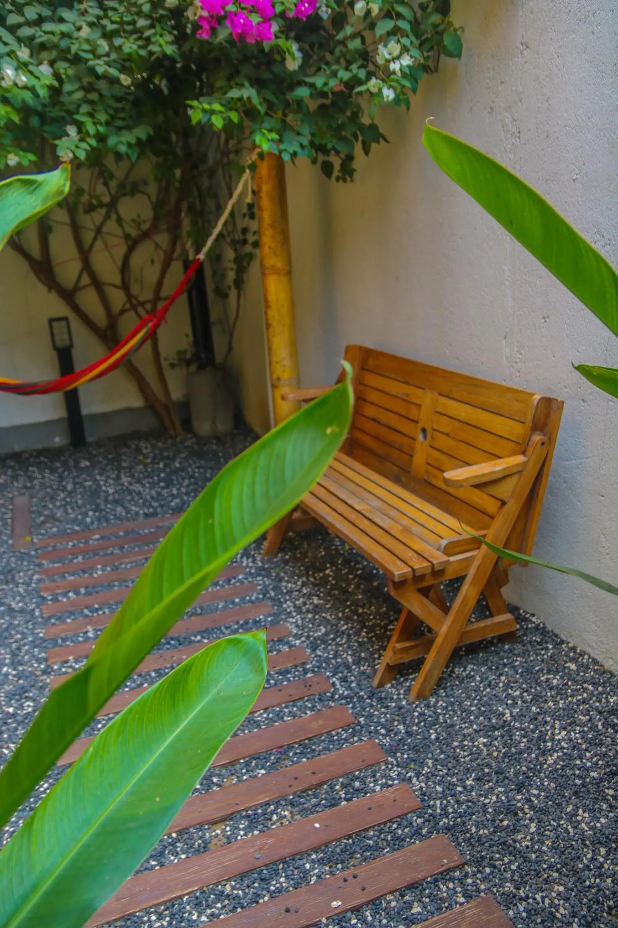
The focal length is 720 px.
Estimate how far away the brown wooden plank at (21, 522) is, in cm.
375.2
